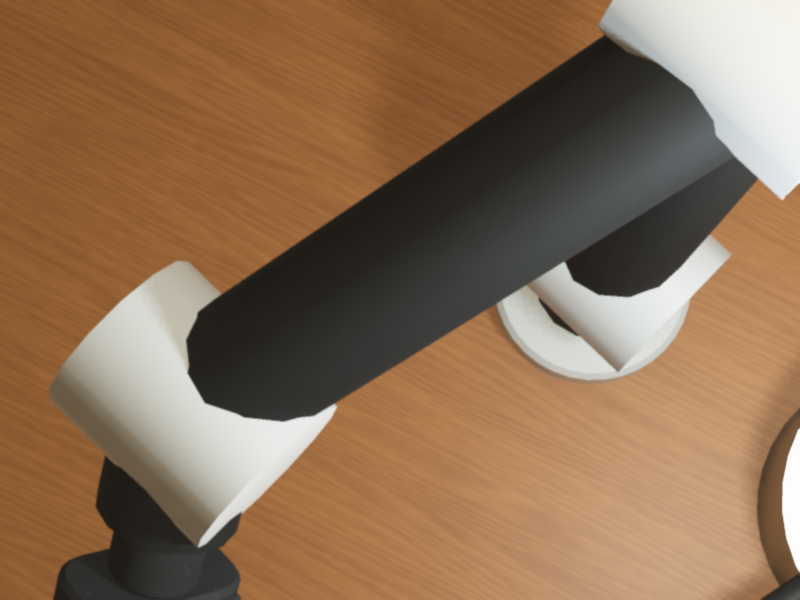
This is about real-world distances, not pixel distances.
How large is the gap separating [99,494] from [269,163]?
0.408 meters

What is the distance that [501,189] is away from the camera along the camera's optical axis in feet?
3.023

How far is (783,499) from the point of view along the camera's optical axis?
1277 mm

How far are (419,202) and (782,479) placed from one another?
17.40 inches

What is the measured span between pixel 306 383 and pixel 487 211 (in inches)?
5.43

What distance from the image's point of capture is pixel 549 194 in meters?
0.913

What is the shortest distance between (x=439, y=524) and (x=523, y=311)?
0.157m

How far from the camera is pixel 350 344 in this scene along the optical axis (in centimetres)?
97.8

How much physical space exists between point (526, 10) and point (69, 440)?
0.441 meters

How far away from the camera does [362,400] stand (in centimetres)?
140.3

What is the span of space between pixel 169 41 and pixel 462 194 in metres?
0.561

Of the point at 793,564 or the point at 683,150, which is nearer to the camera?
the point at 683,150

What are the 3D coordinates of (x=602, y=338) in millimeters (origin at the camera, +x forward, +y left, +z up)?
(1231, -123, -23)

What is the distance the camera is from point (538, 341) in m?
1.373

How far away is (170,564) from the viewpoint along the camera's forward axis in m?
1.085

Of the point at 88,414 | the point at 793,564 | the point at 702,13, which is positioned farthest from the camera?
the point at 793,564

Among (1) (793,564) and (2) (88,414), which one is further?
(1) (793,564)

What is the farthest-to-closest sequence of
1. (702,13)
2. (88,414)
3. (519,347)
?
1. (519,347)
2. (88,414)
3. (702,13)

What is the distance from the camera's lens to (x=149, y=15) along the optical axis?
144.3cm

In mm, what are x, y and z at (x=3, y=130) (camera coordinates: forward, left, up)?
(1432, 280, 120)

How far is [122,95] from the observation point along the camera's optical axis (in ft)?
4.708

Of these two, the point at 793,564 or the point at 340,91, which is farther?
the point at 340,91

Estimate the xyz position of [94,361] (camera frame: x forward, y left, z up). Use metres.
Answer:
(1.022, 0.154, -0.031)
